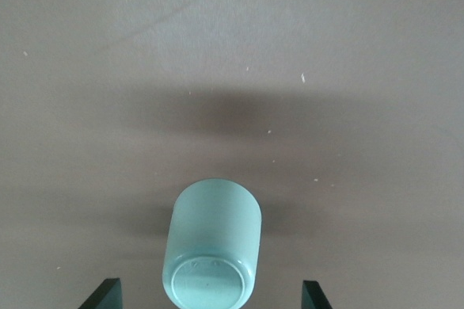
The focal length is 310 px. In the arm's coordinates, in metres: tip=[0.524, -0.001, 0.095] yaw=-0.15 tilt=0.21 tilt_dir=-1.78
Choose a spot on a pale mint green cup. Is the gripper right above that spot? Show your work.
Pale mint green cup: pixel (211, 258)
Where the gripper would land: (217, 270)
Error right in the image ≈ -0.003 m
Error up in the image ≈ 0.008 m
Image right, in the arm's axes = (cos(yaw), sin(yaw)) = (cos(-0.15), sin(-0.15)) = (0.989, -0.149)
Image up, in the arm's axes = (-sin(yaw), cos(yaw)) = (0.149, 0.989)
Move = error right · image right + error up · image up = -0.003 · (0.989, -0.149) + 0.008 · (0.149, 0.989) = (-0.002, 0.008) m
New position = tip + move = (0.524, -0.001) + (-0.002, 0.008) = (0.522, 0.007) m
Length of the move = √((-0.002)² + 0.008²) = 0.008 m
Lined up (within 0.02 m)? 0.008 < 0.02, so yes
